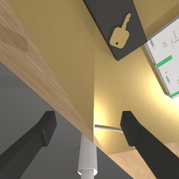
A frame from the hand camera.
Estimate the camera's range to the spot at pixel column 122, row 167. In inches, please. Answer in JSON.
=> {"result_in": 16.0}
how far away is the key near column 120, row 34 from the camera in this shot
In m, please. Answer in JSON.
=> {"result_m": 0.135}
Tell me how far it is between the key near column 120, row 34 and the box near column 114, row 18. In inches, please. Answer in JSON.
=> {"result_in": 0.9}
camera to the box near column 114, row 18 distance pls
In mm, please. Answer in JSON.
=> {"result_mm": 129}
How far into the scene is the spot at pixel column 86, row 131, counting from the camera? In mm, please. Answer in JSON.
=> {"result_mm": 290}
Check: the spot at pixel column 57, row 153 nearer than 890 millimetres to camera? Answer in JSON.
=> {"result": false}
